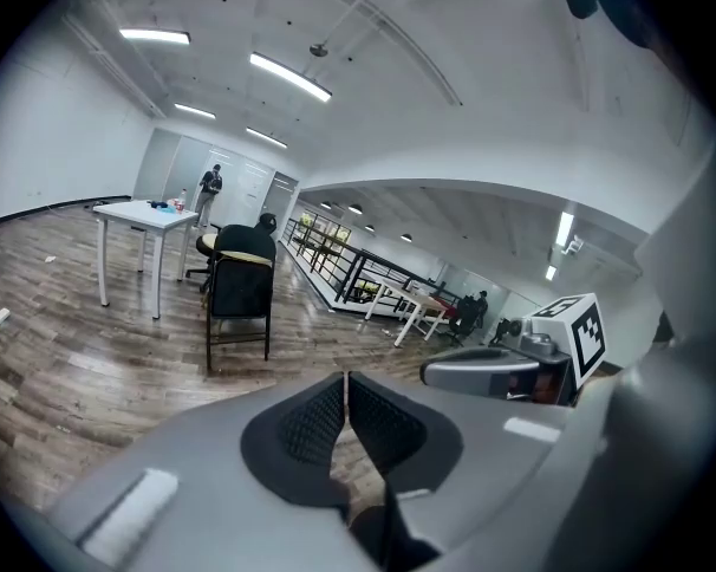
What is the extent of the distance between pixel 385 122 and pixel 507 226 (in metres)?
4.13

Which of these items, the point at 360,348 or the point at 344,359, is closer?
the point at 344,359

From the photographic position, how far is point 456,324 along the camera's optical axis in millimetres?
3765

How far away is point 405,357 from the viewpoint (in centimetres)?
231.9

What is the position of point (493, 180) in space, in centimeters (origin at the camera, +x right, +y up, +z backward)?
(125.7, 96.6, -129.8)

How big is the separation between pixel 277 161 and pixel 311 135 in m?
1.41

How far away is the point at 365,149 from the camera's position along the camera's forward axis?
10.121ft

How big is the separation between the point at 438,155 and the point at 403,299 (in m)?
2.78

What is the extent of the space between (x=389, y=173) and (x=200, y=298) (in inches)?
115.67

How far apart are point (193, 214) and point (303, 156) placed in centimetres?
527.2

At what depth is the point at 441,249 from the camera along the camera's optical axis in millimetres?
6462

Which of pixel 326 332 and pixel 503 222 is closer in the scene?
pixel 326 332

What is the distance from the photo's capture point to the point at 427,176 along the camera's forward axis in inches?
74.28

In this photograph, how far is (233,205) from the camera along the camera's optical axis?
15.267 ft

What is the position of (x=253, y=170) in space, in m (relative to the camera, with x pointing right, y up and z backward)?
(-3.285, 3.724, -4.569)

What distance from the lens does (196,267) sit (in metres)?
1.85

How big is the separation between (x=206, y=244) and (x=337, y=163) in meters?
4.20

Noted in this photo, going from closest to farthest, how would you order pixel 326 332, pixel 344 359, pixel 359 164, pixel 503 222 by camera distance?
pixel 344 359, pixel 326 332, pixel 359 164, pixel 503 222

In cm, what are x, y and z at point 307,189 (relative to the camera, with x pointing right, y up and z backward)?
(-160.7, 316.9, -528.1)

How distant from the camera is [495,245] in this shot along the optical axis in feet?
18.20

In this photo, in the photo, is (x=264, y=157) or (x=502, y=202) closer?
(x=502, y=202)

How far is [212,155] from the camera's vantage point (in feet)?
11.86

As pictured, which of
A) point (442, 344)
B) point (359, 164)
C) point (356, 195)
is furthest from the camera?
point (356, 195)
